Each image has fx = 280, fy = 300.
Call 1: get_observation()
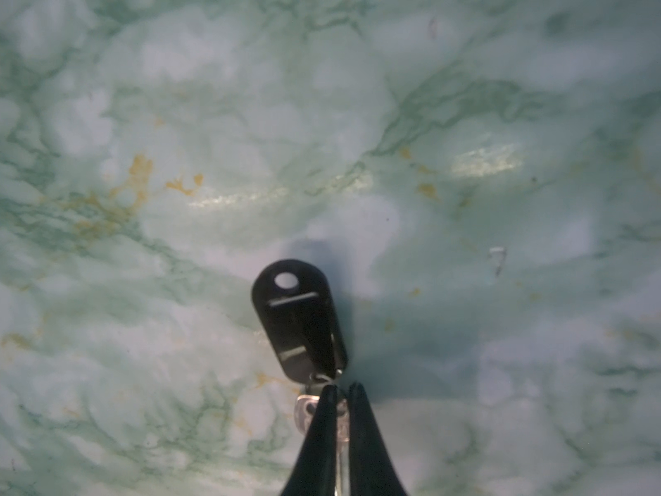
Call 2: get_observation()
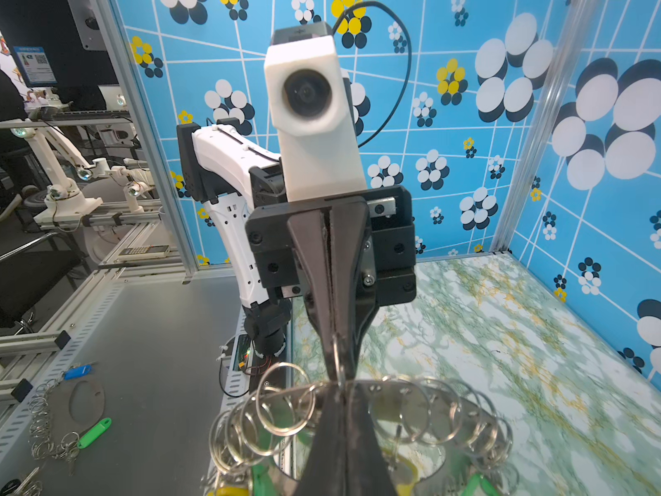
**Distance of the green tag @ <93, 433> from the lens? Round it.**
50 centimeters.

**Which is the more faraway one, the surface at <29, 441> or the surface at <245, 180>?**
The surface at <29, 441>.

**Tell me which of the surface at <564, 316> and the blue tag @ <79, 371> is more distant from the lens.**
The surface at <564, 316>.

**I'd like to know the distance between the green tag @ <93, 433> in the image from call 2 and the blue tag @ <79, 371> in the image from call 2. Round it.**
15 centimeters.

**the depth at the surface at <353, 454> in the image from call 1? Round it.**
7 centimeters.

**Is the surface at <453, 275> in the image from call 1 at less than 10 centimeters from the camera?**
Yes.

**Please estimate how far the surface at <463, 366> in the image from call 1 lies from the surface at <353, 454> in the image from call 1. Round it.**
4 centimeters.

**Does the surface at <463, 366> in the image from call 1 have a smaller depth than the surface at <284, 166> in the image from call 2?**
Yes.

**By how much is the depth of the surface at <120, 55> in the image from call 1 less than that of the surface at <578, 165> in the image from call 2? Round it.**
60 centimeters.

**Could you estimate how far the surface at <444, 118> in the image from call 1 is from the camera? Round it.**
7 centimeters.

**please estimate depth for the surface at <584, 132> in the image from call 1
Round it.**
6 centimeters.

